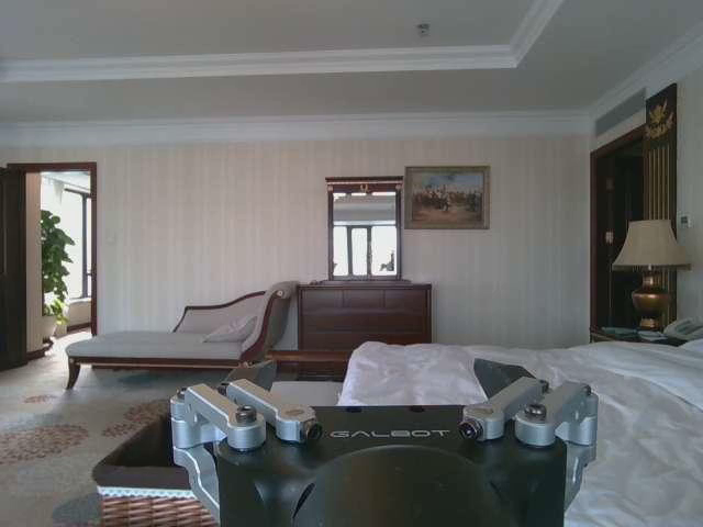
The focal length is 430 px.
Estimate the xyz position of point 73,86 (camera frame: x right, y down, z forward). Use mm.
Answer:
(-2015, -1323, 3094)

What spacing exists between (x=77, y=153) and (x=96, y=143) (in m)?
0.191

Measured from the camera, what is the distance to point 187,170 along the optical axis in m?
3.906

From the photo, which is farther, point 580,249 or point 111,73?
point 580,249

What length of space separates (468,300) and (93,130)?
12.190 ft

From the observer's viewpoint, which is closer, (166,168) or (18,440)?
(18,440)

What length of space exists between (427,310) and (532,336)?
1125 millimetres

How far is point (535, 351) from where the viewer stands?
2.053 meters

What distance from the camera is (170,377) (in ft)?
11.887

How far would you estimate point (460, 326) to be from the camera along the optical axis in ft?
12.809

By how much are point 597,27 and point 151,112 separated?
3.352 metres

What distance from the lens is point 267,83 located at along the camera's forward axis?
3.173m

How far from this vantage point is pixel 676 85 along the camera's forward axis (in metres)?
2.773

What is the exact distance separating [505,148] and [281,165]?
2.022m

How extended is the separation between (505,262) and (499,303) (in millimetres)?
371

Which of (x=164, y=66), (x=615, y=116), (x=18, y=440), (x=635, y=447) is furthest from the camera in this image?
(x=615, y=116)

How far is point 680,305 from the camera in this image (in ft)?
8.918

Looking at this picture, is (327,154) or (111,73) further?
(327,154)

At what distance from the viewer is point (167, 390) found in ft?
10.732

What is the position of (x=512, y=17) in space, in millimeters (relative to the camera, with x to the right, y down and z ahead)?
(974, -1549, 2633)

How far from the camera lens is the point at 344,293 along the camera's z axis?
139.00 inches

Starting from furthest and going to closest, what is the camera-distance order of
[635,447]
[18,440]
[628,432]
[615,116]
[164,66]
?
[615,116], [164,66], [18,440], [628,432], [635,447]

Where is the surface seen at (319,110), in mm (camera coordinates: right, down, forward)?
(-292, -1369, 3715)
